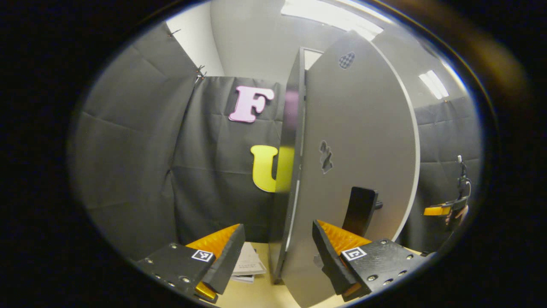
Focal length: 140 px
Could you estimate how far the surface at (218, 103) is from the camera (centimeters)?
80.8 centimeters
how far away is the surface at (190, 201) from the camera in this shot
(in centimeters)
68.9 centimeters
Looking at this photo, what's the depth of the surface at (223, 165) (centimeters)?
77.8 centimeters
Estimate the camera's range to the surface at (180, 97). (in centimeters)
68.0 centimeters
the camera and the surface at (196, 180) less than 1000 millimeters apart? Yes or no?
yes
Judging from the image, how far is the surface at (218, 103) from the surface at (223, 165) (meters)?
0.475 meters
